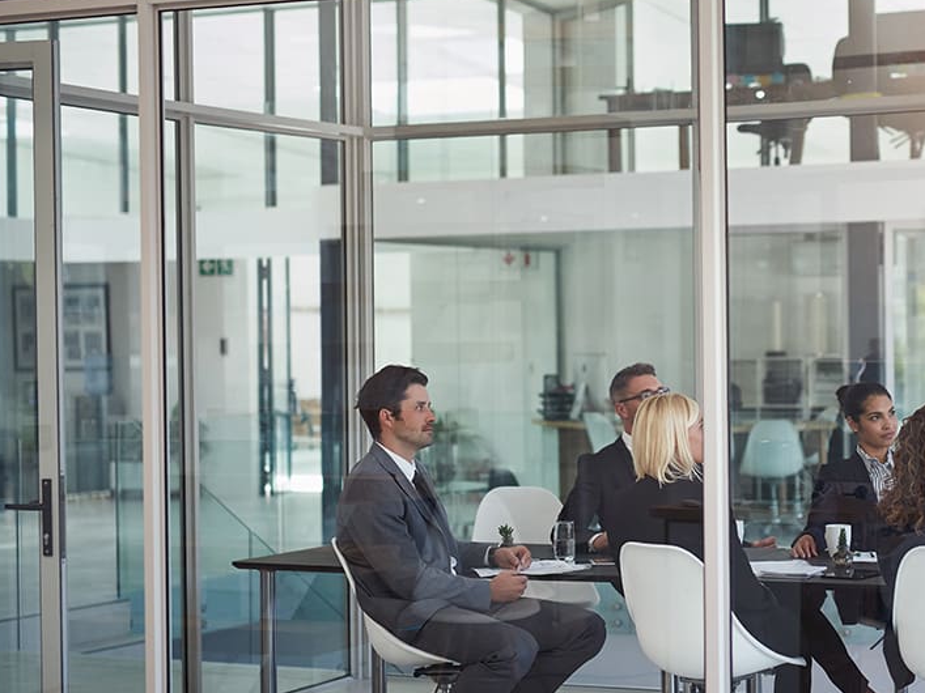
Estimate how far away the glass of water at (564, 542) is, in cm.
442.6
